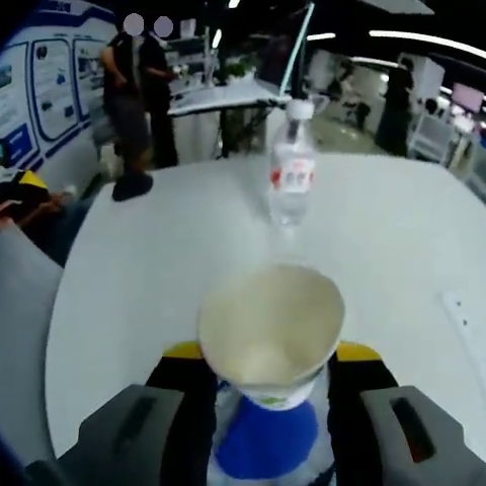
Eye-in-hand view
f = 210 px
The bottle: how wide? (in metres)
0.055 m.
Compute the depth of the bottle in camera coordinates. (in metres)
0.234 m.
